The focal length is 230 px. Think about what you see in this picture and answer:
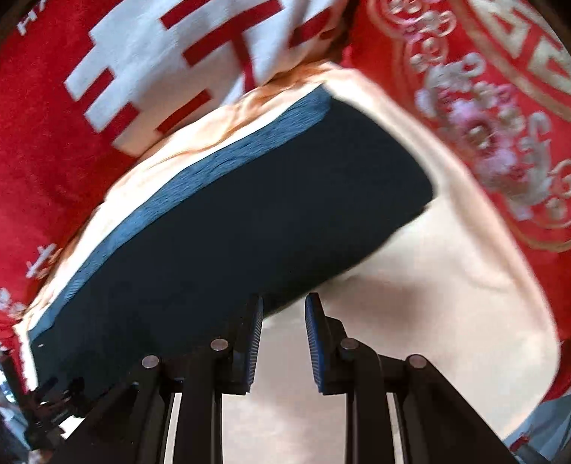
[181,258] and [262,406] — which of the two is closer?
[262,406]

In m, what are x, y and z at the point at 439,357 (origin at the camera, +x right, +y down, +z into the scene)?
(0.120, 0.096, 0.129)

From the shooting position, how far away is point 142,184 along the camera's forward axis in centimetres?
24.8

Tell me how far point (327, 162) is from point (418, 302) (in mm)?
129

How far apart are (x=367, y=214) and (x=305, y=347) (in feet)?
0.361

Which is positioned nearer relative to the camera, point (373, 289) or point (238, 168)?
point (373, 289)

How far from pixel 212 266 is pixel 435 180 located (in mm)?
203

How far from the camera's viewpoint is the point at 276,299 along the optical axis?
169mm

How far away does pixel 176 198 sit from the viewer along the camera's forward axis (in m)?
0.205

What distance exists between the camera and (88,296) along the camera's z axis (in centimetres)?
22.6

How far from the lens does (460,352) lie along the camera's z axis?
0.125 meters

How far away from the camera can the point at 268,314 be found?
0.169m

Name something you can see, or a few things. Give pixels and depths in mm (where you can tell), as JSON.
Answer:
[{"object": "bare cream sheet", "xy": [438, 287], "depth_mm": 144}, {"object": "red blanket", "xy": [45, 137]}, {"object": "waistband", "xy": [198, 186], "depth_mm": 202}, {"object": "red embroidered cover", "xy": [494, 119]}]

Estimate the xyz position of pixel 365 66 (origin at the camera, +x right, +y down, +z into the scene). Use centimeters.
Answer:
(8.3, -17.4, 18.5)

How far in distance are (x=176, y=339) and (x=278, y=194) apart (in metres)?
0.159

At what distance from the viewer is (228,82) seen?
219 millimetres

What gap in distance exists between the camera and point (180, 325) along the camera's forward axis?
180 millimetres
